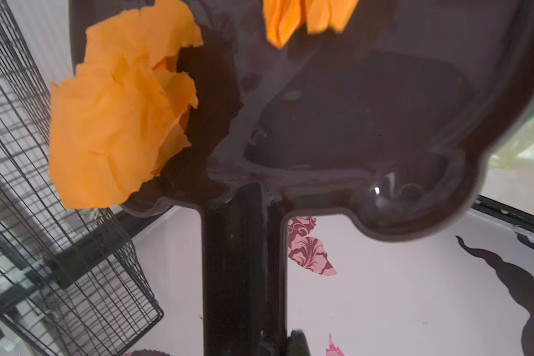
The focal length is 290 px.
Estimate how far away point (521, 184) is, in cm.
34.1
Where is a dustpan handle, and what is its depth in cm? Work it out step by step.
Pixel: (244, 274)
Opposite edges: (203, 322), (285, 320)
Size in the image = √((285 − 203)² + (322 − 320)²) = 82 px
True size ≈ 2.8 cm
Distance from the camera = focal length × true size / size in the image = 290 × 2.8 / 82 = 9.9 cm
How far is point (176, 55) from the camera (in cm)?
10.0
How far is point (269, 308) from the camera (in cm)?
9.0
